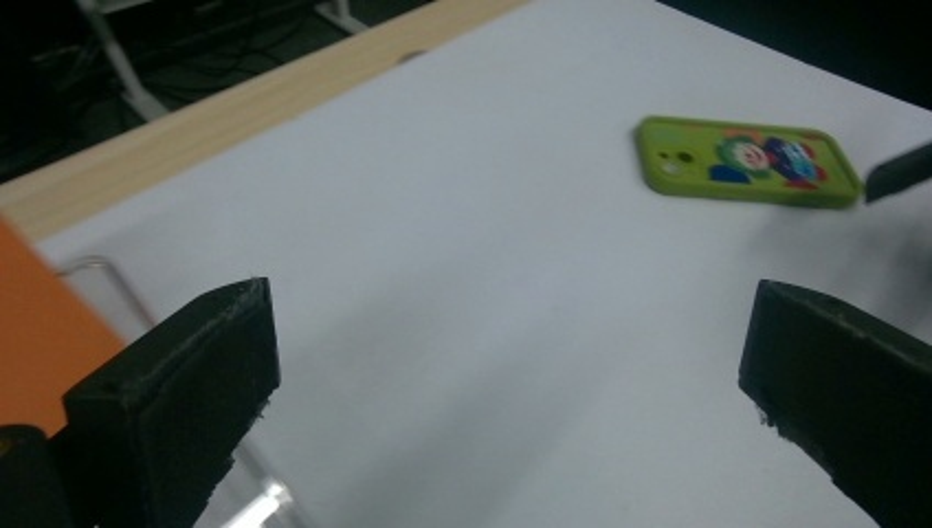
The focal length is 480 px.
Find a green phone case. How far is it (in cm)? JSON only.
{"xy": [724, 159], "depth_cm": 34.1}
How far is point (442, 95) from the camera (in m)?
0.384
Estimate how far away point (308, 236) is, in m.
0.294
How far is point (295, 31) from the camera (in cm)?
172.9
